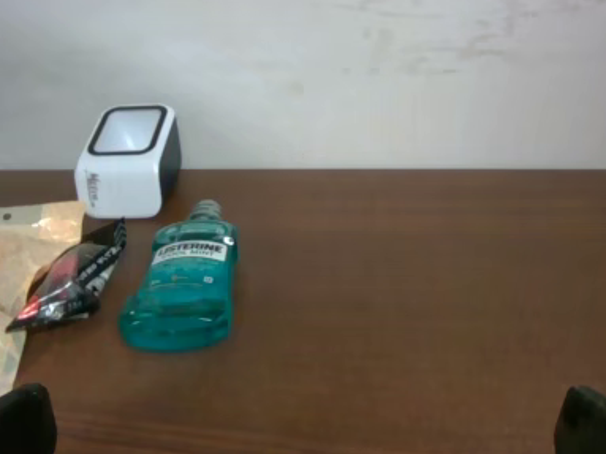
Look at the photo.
x, y, z in mm of the teal Listerine bottle relative to the camera (x right, y up, z backward)? -> (-82, -61, -353)
